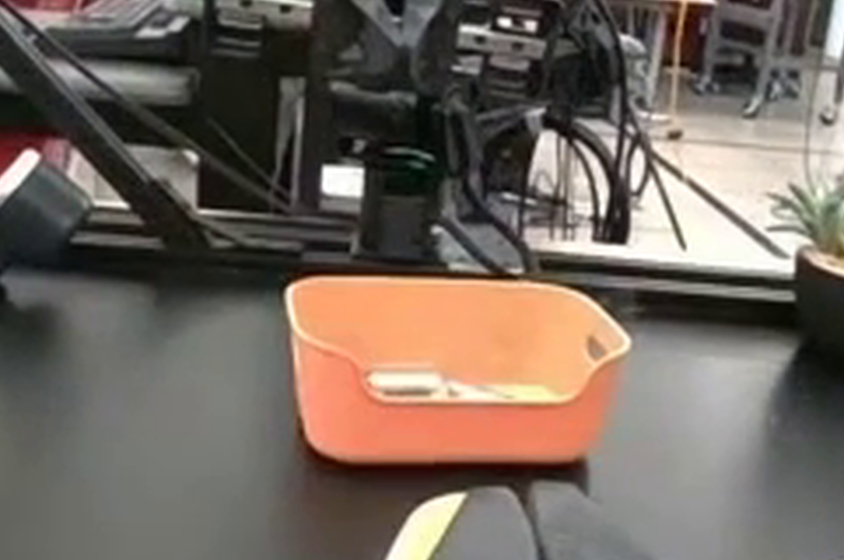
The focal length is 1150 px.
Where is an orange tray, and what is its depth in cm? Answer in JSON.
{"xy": [453, 365], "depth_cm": 60.3}
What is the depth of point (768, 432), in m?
0.59
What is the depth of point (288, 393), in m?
0.57
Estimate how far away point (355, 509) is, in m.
0.48
